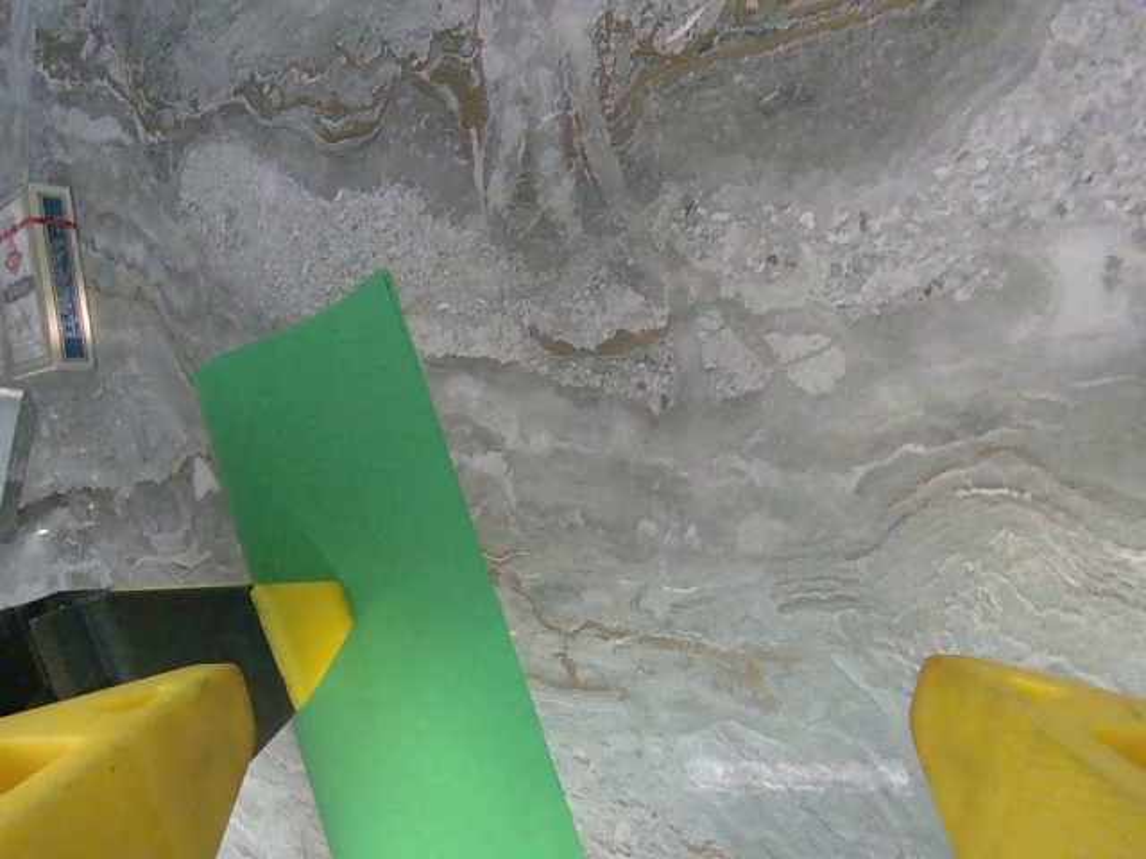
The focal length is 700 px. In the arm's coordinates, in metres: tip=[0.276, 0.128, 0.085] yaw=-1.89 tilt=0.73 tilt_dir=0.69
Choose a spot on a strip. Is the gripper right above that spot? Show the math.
Strip: pixel (385, 609)
Spot straight below the gripper: (781, 572)
Error right in the picture ≈ -0.132 m
Error up in the picture ≈ -0.031 m
Picture right, in the arm's axes = (cos(yaw), sin(yaw)) = (cos(-1.89), sin(-1.89)) = (-0.314, -0.949)
Picture up, in the arm's axes = (-sin(yaw), cos(yaw)) = (0.949, -0.314)
Move = error right × picture right + error up × picture up = -0.132 × (-0.314, -0.949) + (-0.031) × (0.949, -0.314) = (0.012, 0.135) m
Target = tip + move = (0.276, 0.128) + (0.012, 0.135) = (0.288, 0.263) m
Length of the move = √(0.012² + 0.135²) = 0.136 m
Lined up (within 0.02 m)? 0.136 ≥ 0.02, so no
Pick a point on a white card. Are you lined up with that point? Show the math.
White card: pixel (40, 278)
Spot straight below the gripper: (781, 572)
Error right in the picture ≈ -0.350 m
Error up in the picture ≈ 0.096 m
Picture right, in the arm's axes = (cos(yaw), sin(yaw)) = (cos(-1.89), sin(-1.89)) = (-0.314, -0.949)
Picture up, in the arm's axes = (-sin(yaw), cos(yaw)) = (0.949, -0.314)
Move = error right × picture right + error up × picture up = -0.350 × (-0.314, -0.949) + 0.096 × (0.949, -0.314) = (0.201, 0.302) m
Target = tip + move = (0.276, 0.128) + (0.201, 0.302) = (0.477, 0.430) m
Length of the move = √(0.201² + 0.302²) = 0.363 m
Lined up (within 0.02 m)? 0.363 ≥ 0.02, so no
